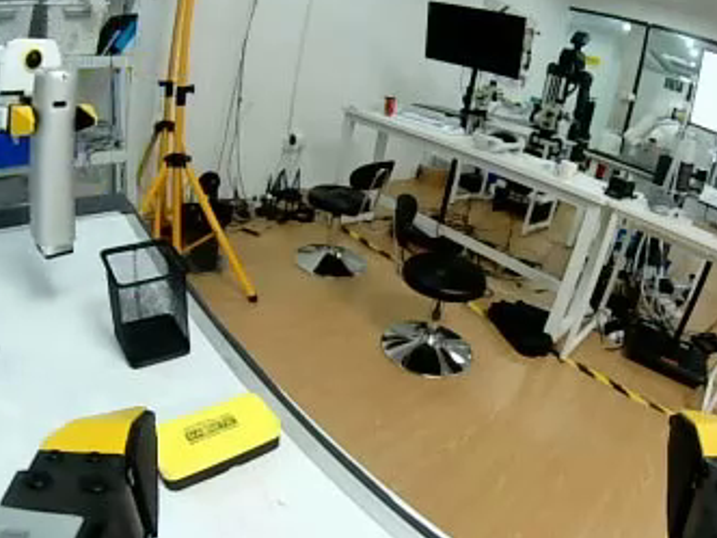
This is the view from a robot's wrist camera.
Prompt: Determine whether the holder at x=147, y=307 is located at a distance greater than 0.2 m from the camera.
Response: yes

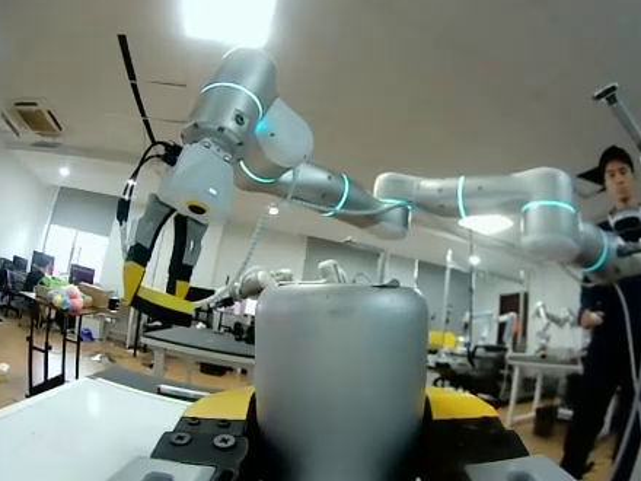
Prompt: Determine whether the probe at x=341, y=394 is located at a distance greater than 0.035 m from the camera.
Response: yes

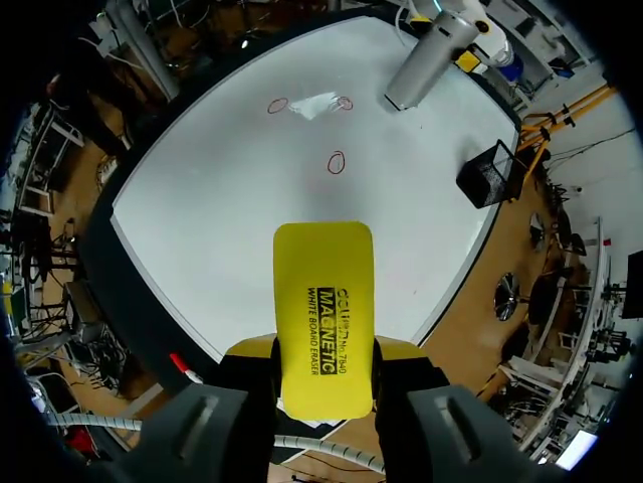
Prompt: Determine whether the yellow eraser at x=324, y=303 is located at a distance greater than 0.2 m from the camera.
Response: no

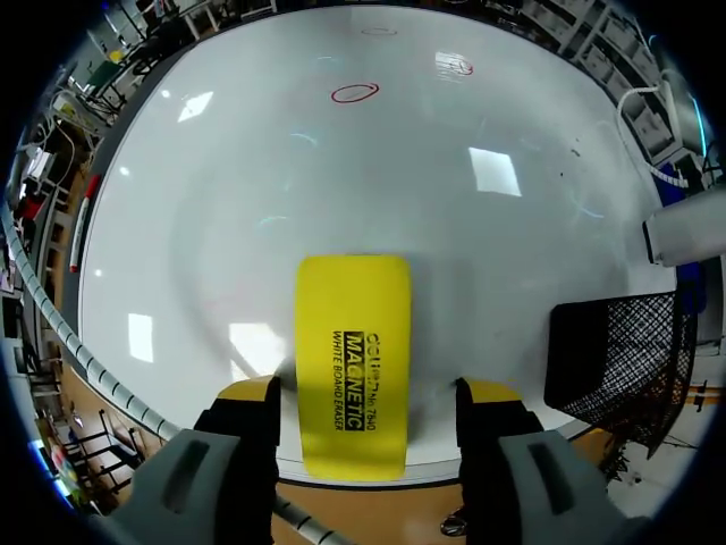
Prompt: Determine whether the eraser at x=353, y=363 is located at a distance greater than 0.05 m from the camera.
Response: yes

